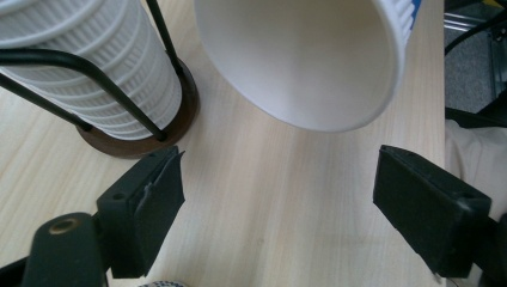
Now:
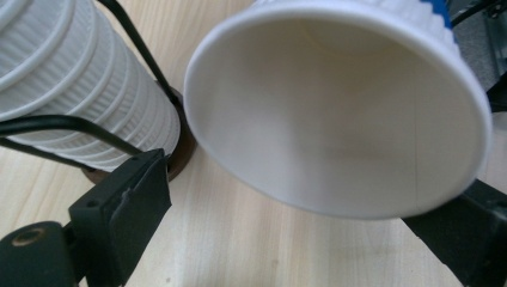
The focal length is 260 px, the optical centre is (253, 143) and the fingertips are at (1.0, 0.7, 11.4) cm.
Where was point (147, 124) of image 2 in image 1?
[150, 86]
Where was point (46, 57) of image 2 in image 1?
out of view
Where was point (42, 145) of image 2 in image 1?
[42, 86]
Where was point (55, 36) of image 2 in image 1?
out of view
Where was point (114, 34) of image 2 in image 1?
out of view
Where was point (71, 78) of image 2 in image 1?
[82, 15]
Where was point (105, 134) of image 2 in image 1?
[110, 84]
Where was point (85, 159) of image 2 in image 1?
[81, 112]
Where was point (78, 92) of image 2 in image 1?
[87, 33]
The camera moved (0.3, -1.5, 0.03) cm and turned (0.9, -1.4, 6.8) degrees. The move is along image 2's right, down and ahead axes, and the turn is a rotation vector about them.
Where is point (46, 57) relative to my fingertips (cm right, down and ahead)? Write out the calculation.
In image 1: out of view, so can't triangulate
Depth ~ 9.6 cm
Right of the camera ~ -7.8 cm
Down from the camera ~ -3.2 cm
From the fingertips = (right, down, depth) - fingertips = (-7.8, -3.2, 9.6) - (1.0, 0.7, 11.4) = (-8.8, -3.9, -1.8) cm
If I closed now, would that point be between the fingertips? no
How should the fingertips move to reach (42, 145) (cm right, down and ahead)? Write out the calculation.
In image 1: (42, 86)
Lens distortion: small
Corrected for the turn = (42, 86) rotated by (-0.9, 1.4, -6.8) degrees = (48, 116)
Disparity in y = 116 - 145 = -29 px
Pixels from centre = 116 - 143 = -27 px
Depth = (focal length * move down - pixels from centre * move ahead) / disparity = (260 * (-1.5) - (-27) * 0.03) / (-29) = (-390 - (-0.81)) / (-29) = -389.19 / (-29) = 13.4 cm
Right of the camera = (x - centre x) * depth / focal length = (42 - 253) * 13.4 / 260 = -10.9 cm
Down from the camera = (y - centre y) * depth / focal length = (145 - 143) * 13.4 / 260 = 0.1 cm
From the fingertips = (right, down, depth) - fingertips = (-10.9, 0.1, 13.4) - (1.0, 0.7, 11.4) = (-11.9, -0.6, 2.0) cm
If I closed now, would that point be between the fingertips? no
